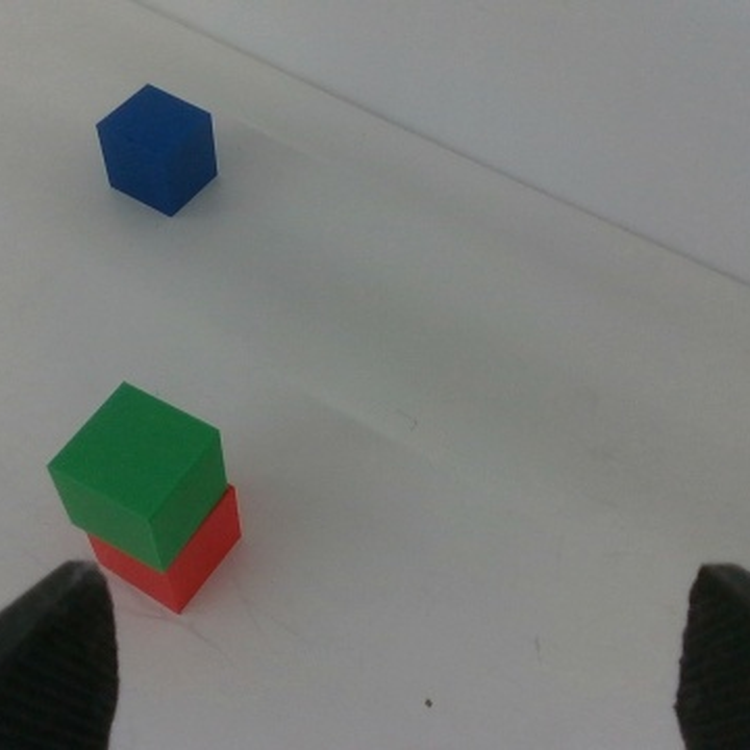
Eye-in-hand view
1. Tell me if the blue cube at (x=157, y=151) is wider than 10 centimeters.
nope
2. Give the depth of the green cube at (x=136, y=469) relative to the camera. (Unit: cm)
38.6 centimeters.
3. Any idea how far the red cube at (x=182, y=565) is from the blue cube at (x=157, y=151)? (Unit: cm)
roughly 26.6 centimeters
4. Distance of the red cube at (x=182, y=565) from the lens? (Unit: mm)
It's 426 millimeters away.
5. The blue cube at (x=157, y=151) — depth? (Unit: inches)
Estimated at 22.4 inches.
